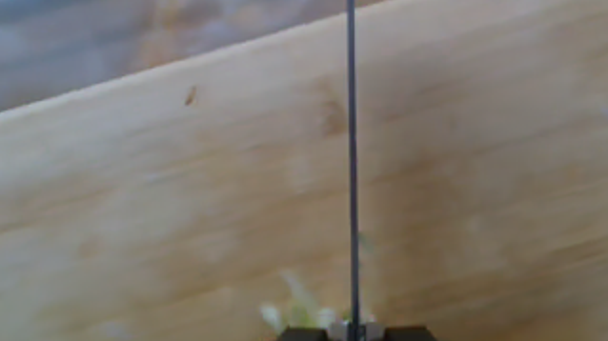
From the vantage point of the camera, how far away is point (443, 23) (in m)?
0.286

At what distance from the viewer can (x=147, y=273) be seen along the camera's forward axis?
0.304 meters

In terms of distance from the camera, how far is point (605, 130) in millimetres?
286

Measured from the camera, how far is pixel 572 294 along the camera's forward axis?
0.293m

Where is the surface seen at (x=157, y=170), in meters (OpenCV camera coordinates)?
(-0.050, 0.000, 0.299)

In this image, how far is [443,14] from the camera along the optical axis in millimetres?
286

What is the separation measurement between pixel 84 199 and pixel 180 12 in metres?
0.073

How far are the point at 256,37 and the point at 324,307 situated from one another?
0.099 m

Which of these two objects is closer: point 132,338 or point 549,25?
point 549,25

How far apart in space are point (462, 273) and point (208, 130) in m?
0.099

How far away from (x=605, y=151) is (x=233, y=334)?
142 mm

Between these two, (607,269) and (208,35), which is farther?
(208,35)

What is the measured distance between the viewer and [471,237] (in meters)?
0.294

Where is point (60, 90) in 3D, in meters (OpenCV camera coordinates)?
(-0.088, -0.029, 0.318)

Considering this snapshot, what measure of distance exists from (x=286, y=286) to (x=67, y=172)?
0.084 meters

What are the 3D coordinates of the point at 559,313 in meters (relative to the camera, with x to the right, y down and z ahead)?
(0.087, 0.049, 0.294)

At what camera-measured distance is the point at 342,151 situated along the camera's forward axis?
294mm

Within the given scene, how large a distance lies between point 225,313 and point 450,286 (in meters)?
0.078

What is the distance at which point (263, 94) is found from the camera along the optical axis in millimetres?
293

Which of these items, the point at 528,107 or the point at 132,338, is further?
the point at 132,338

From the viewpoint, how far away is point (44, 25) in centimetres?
31.6
